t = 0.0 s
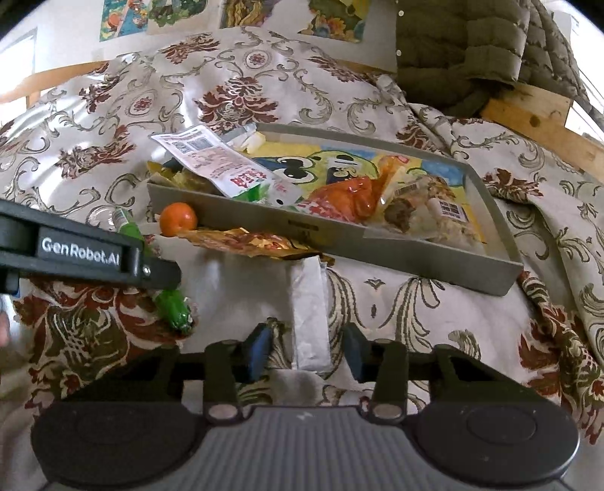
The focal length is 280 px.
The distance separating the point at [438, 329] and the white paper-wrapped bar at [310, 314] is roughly 85 mm.
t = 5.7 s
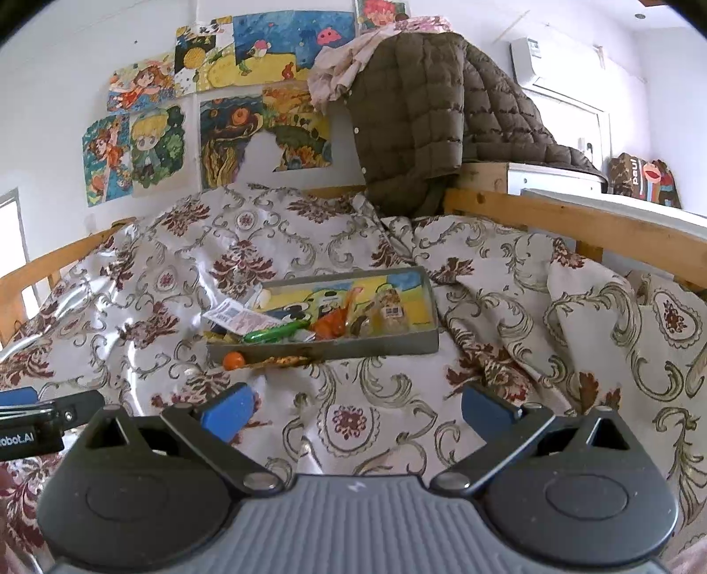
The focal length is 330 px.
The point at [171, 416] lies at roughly 76 mm from the camera.
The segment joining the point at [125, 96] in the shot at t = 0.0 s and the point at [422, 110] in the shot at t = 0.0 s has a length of 657 mm.
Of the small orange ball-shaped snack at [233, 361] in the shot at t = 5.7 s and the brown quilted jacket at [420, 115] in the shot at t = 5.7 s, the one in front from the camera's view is the small orange ball-shaped snack.
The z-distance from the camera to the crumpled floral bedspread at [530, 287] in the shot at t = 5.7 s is 421 mm.
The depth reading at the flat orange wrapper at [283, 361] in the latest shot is 418 mm.
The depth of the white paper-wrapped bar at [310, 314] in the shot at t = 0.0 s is 167 mm.
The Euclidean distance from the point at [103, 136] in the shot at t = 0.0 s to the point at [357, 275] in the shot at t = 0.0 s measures 502 mm.
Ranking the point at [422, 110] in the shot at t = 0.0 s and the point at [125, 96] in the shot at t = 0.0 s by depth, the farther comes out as the point at [422, 110] in the shot at t = 0.0 s.
